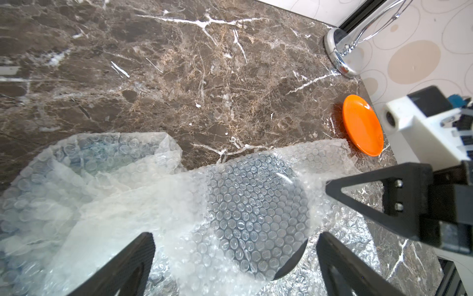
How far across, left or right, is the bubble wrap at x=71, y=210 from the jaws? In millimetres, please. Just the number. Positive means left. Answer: +130
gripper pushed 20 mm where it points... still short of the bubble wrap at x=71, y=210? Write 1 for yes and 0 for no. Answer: 1
